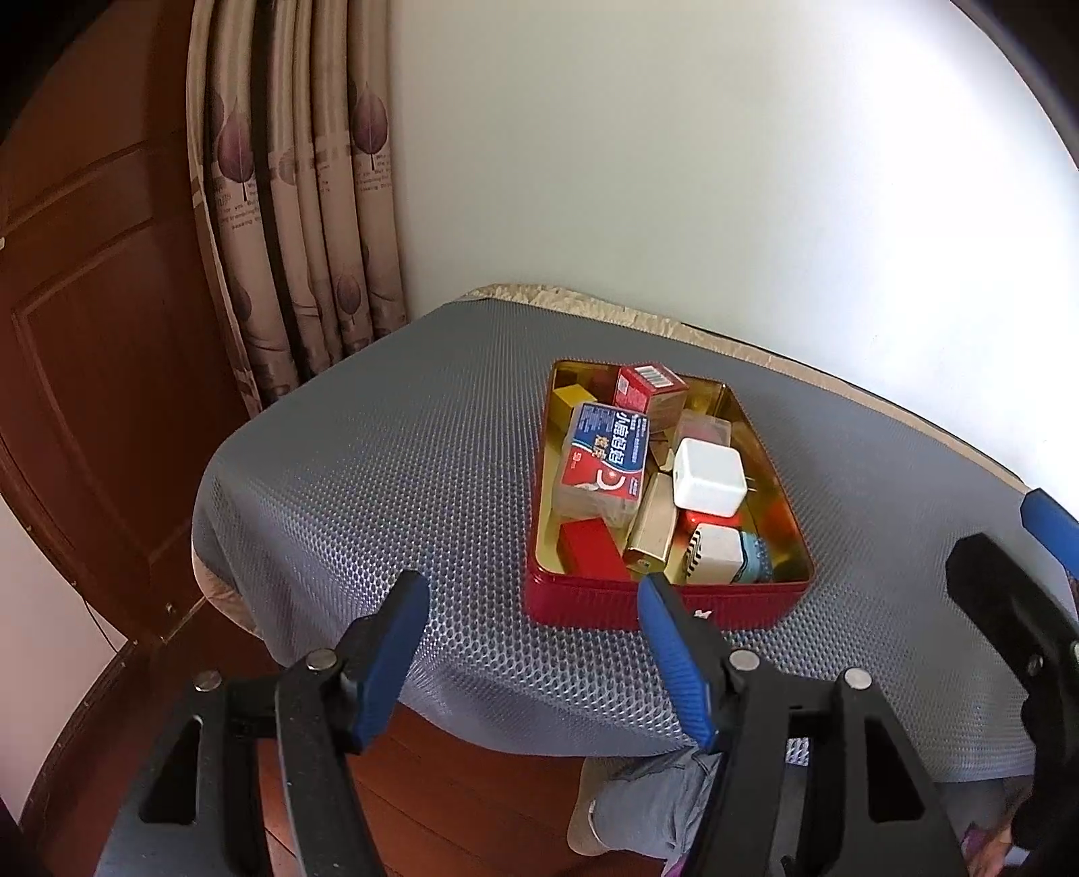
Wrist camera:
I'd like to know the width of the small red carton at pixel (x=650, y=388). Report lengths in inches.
2.6 in
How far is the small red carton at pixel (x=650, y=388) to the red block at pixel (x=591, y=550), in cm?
14.7 cm
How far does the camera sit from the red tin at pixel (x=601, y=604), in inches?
8.7 in
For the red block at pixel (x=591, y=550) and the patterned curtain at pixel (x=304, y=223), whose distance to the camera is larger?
the patterned curtain
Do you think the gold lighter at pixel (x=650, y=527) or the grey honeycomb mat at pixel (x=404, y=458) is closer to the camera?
the gold lighter
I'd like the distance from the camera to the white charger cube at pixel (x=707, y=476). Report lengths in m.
0.275 m
